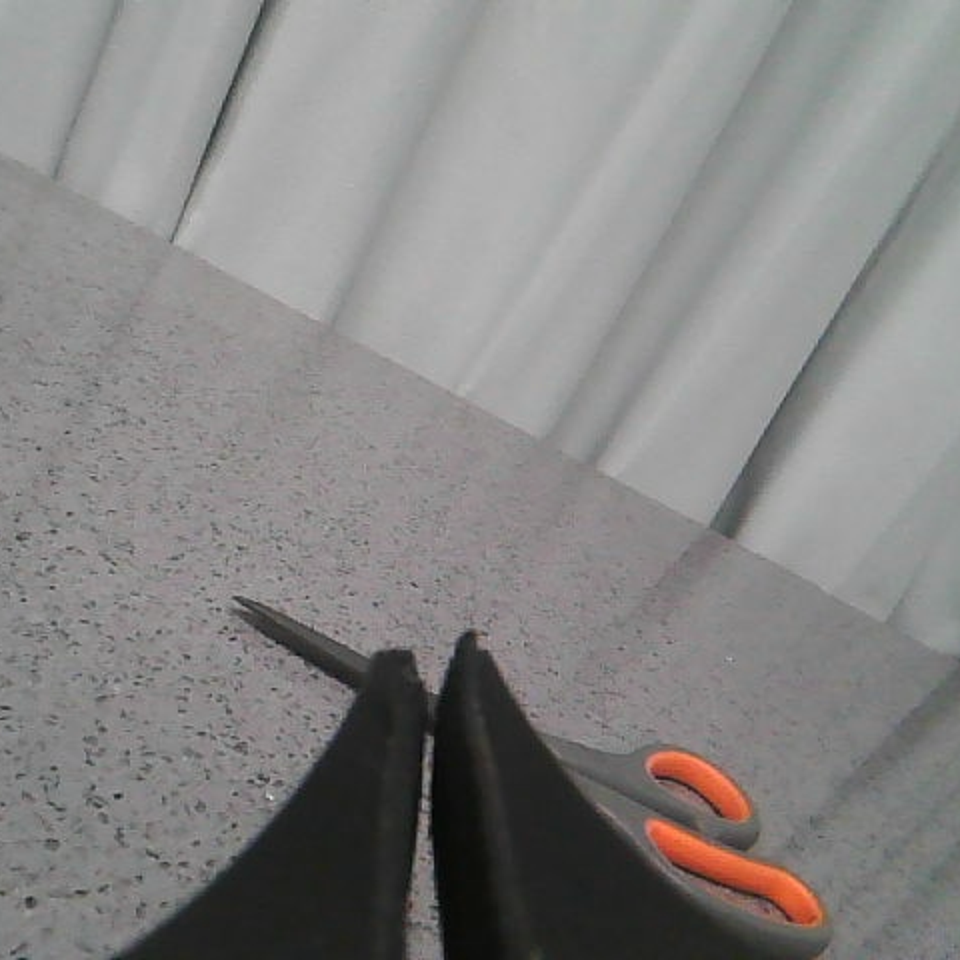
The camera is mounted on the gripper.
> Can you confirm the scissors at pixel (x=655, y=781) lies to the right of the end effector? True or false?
true
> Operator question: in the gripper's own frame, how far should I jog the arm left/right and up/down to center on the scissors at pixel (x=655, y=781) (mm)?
Move 74 mm to the right and 144 mm down.
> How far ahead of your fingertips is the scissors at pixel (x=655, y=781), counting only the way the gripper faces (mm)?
Still 164 mm.
